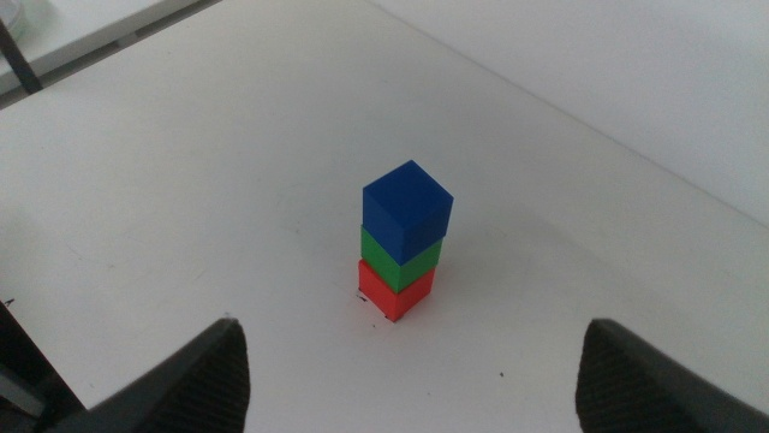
the green cube near (x=399, y=276) axial distance ahead of gripper (cm): 30
the blue cube near (x=406, y=202) separation from fingertips (cm): 28
